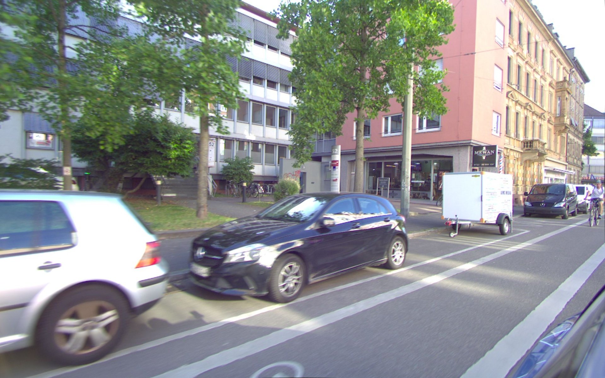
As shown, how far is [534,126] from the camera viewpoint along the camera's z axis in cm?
2778

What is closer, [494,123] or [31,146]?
[31,146]

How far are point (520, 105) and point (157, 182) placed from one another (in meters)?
27.3

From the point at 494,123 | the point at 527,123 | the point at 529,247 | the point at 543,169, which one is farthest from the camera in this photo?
the point at 543,169

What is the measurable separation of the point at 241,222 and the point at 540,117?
34062 millimetres

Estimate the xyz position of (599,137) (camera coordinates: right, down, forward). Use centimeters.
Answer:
(6189, -946, 6426)

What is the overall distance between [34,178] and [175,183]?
6918mm

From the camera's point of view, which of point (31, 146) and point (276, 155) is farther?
point (276, 155)

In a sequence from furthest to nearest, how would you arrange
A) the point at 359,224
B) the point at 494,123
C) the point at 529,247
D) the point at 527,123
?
the point at 527,123 > the point at 494,123 > the point at 529,247 > the point at 359,224

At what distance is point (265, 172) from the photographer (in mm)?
27836

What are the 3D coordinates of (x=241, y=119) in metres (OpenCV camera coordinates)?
(-4.77, -5.30, 26.20)

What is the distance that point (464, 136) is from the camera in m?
18.9

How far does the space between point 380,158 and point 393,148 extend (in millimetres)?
2319

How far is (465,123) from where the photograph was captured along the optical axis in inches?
743

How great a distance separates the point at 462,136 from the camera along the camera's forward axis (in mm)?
19004

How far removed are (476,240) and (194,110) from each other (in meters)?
8.53

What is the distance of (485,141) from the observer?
19.7 m

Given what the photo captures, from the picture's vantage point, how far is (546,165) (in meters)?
30.6

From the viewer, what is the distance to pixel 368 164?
25.8 metres

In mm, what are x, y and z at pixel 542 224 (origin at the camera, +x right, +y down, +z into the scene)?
(10287, 1572, 13208)

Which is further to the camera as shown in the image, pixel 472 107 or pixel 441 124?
pixel 441 124

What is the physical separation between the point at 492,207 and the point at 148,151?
14.1 metres

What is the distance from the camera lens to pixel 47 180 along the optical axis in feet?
41.9
